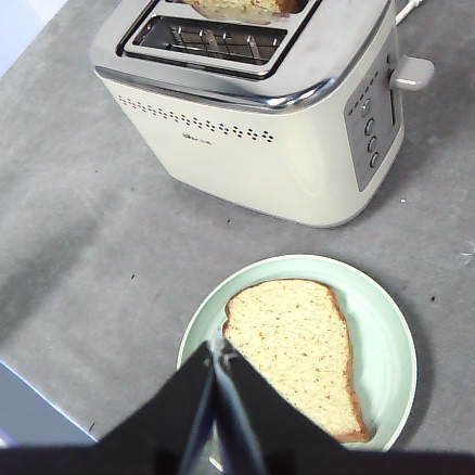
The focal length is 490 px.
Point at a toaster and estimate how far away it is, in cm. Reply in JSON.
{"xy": [274, 116], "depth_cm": 34.3}
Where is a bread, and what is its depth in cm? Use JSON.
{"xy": [286, 324], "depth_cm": 42.6}
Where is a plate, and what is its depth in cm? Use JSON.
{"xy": [385, 369], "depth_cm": 39.7}
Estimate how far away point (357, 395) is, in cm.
39.6
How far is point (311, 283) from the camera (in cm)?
43.7
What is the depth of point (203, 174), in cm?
49.4
